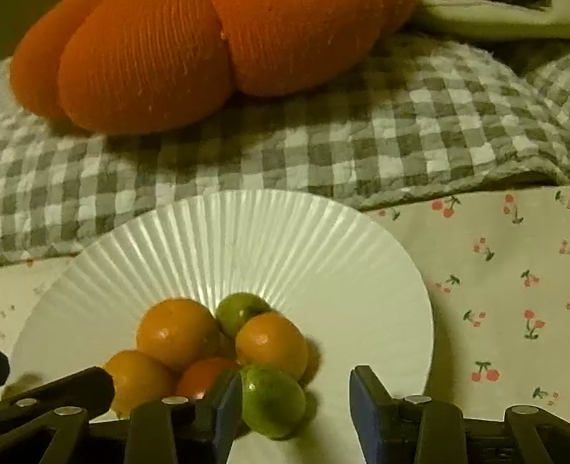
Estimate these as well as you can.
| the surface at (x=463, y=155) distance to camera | 30 cm |
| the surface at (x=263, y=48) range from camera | 30 cm |
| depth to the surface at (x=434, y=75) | 36 cm |
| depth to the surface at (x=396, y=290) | 22 cm |
